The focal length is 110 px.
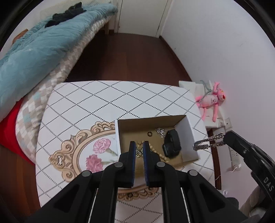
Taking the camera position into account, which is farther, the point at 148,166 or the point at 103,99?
the point at 103,99

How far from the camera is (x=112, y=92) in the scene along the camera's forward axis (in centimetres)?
31.3

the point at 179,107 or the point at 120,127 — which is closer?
the point at 120,127

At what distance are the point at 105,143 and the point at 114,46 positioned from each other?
1474 mm

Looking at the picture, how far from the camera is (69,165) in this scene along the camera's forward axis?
19.4 centimetres

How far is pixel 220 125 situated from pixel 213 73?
1.472 ft

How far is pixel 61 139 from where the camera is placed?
0.710 ft

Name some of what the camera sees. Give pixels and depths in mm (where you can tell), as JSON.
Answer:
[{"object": "teal blanket", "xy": [39, 51]}, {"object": "small ring", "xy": [150, 133]}, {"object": "beige bead string", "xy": [154, 151]}, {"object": "black watch", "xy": [171, 143], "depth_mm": 234}, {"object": "patterned table", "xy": [103, 102], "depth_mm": 291}, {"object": "silver chain", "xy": [208, 142]}]

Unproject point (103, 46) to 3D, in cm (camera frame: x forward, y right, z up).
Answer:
(118.1, -49.8, 98.4)

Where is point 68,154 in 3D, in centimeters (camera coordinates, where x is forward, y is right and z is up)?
(20.6, -17.1, -9.5)

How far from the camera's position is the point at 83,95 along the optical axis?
0.950ft

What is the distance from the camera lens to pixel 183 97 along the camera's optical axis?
366 millimetres

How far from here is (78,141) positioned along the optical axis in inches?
8.97

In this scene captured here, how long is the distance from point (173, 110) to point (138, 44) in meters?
1.511

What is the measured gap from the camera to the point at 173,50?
133.8 centimetres

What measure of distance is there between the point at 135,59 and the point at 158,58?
35.8 cm

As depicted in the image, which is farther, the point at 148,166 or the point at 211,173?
the point at 211,173

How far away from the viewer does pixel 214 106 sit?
667 mm
